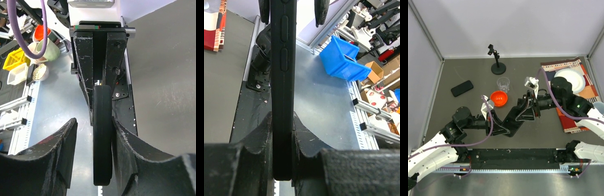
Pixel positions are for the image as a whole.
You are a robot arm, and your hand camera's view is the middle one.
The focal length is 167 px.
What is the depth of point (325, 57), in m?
0.794
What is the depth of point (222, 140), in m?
0.367
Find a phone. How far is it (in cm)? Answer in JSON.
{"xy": [283, 76], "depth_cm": 8.9}
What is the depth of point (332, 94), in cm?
70.9
